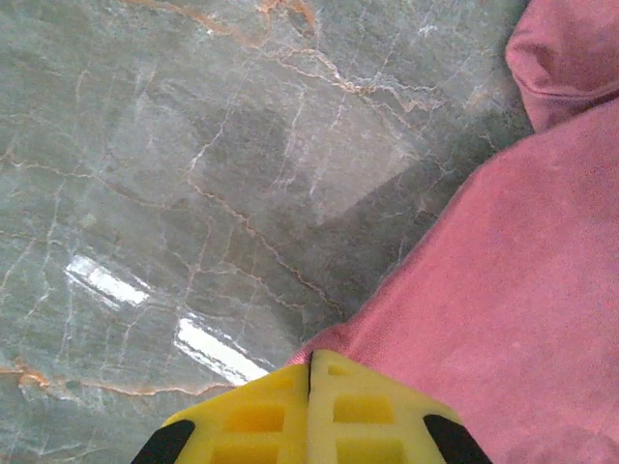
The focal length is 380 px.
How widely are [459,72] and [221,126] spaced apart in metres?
0.082

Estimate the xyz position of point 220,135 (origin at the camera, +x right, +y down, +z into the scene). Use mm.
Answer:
(-27, -31, 121)

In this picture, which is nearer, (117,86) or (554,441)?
(117,86)

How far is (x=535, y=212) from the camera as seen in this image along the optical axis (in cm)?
13.8

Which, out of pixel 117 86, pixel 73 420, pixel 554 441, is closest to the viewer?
pixel 117 86

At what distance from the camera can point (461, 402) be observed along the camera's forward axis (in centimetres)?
15.1

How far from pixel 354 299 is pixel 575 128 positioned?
99mm

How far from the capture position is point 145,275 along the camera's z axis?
0.127m

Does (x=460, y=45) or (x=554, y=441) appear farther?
(x=554, y=441)

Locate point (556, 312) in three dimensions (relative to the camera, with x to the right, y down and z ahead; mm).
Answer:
(100, 32, 150)

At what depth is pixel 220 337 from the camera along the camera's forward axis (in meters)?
0.136

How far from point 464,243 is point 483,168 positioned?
0.088ft

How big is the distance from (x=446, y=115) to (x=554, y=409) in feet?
0.434

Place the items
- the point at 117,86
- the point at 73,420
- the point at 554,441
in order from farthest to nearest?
the point at 554,441 → the point at 73,420 → the point at 117,86

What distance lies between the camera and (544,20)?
12.5 centimetres

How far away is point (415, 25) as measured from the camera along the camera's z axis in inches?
4.85

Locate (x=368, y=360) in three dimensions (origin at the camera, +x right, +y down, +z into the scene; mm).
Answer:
(23, 46, 138)

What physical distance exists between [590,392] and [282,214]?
0.152 meters

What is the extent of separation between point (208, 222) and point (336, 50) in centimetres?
6.9

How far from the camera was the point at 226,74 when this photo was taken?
11.7 centimetres

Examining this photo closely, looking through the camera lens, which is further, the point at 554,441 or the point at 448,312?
the point at 554,441

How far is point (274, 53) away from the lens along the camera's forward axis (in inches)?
4.66

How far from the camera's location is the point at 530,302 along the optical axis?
0.147m
